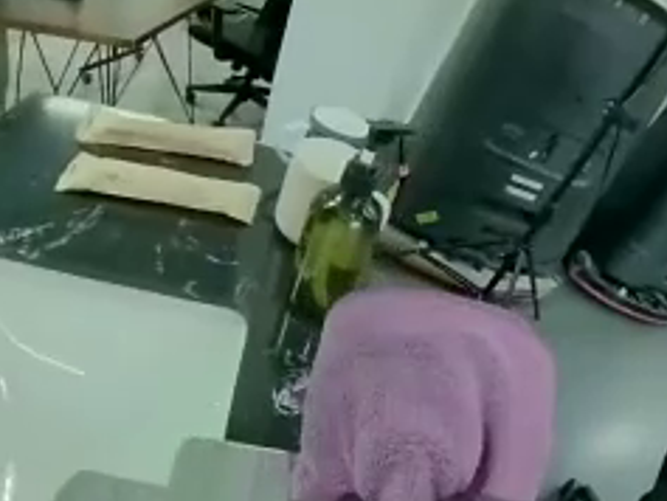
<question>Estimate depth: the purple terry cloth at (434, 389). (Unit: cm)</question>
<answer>The purple terry cloth at (434, 389) has a depth from the camera of 11.1 cm.</answer>
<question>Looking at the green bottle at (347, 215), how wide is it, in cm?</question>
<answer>The green bottle at (347, 215) has a width of 5.8 cm.</answer>
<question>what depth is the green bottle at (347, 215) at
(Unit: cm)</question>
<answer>The depth of the green bottle at (347, 215) is 32.7 cm.</answer>
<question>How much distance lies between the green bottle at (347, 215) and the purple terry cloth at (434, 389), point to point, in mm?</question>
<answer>Taking depth into account, the green bottle at (347, 215) and the purple terry cloth at (434, 389) are 237 mm apart.</answer>
